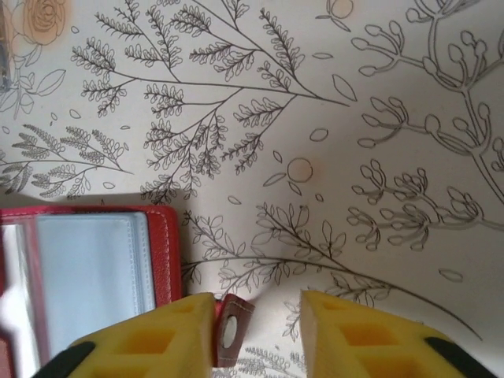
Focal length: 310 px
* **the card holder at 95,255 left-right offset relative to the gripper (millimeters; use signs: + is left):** +70
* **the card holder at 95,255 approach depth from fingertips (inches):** 1.5
